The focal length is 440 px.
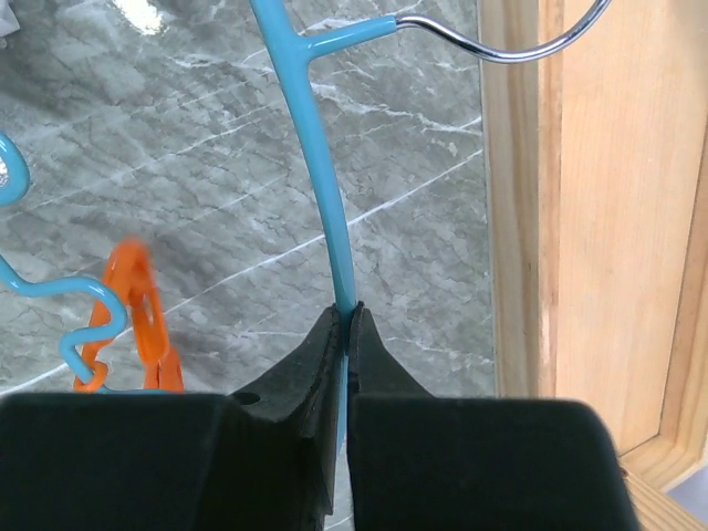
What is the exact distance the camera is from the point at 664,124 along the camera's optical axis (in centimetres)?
33.9

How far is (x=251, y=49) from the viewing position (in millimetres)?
217

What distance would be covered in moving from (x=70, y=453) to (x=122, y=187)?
21.3 cm

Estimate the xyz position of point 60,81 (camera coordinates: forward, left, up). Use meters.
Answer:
(0.191, 0.134, 0.081)

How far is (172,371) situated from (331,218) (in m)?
0.17

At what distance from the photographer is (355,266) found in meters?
0.28

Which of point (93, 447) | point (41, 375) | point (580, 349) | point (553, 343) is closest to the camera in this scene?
point (93, 447)

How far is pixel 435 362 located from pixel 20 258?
265mm

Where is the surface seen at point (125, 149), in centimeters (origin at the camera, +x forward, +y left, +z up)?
(20.9, 11.5, 5.5)

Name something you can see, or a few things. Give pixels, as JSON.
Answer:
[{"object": "hanger", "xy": [315, 166]}]

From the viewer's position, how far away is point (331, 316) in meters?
0.13

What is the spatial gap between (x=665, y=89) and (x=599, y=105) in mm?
67

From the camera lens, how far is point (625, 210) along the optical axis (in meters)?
0.35

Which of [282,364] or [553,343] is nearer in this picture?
[282,364]

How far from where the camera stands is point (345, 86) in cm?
24.1

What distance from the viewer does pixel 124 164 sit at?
21.1 centimetres

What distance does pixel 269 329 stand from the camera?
269 mm

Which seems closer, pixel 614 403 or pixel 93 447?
pixel 93 447
